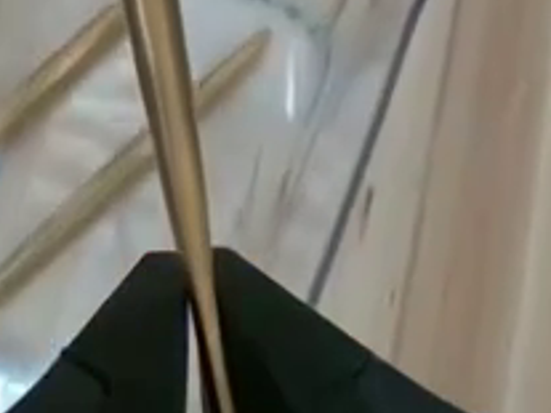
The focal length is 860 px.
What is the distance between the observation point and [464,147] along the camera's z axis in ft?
1.006

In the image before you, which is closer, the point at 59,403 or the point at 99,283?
the point at 59,403

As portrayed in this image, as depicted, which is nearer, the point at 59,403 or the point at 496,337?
the point at 59,403

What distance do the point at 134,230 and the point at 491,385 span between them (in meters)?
0.119

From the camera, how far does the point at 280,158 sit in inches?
11.67

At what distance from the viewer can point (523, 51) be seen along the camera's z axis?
32.2 cm

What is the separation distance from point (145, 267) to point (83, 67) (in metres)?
0.211

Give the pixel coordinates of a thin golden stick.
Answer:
(155,54)

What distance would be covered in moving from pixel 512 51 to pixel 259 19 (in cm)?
9.0

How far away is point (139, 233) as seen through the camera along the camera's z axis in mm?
279

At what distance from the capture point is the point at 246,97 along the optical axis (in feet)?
0.991

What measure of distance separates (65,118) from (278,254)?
0.279 ft

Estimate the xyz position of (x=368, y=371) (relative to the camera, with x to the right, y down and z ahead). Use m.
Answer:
(0.007, 0.014, 0.075)

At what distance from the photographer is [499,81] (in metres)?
0.317

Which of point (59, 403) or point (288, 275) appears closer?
point (59, 403)

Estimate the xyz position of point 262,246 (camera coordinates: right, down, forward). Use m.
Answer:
(-0.006, 0.013, 0.286)

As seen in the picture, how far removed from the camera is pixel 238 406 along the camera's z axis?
84 millimetres

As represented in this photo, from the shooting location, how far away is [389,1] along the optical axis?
0.323m
